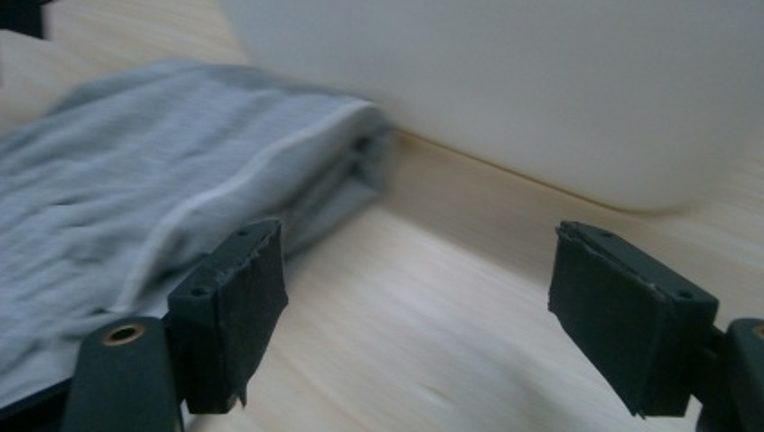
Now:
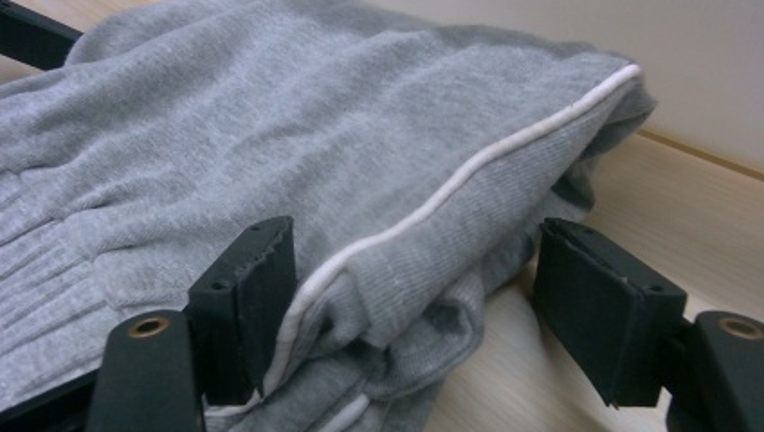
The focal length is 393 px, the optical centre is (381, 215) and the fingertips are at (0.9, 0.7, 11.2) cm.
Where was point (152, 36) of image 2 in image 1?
[108, 95]
